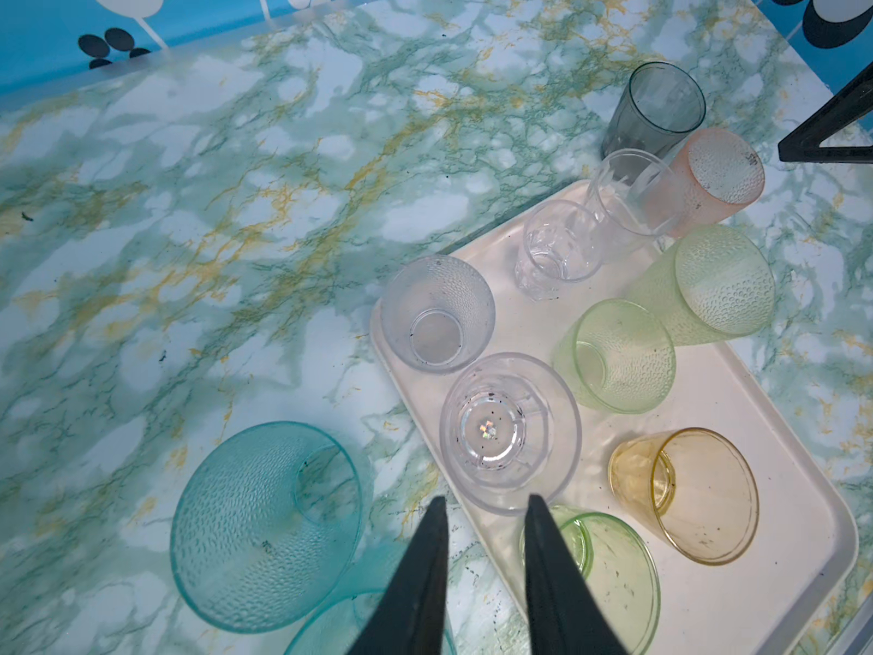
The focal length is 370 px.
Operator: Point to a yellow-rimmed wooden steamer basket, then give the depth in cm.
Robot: I can't see the yellow-rimmed wooden steamer basket here.
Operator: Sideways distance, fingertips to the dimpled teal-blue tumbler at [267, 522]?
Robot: left 13.3 cm
